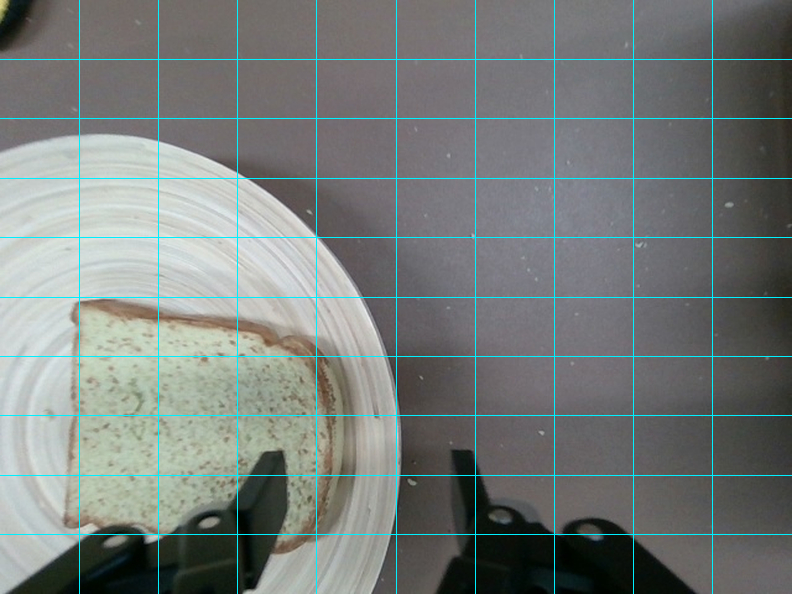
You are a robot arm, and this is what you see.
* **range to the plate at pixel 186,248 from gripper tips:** 5.9 inches
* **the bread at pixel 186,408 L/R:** left
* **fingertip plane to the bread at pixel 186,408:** 2.5 inches
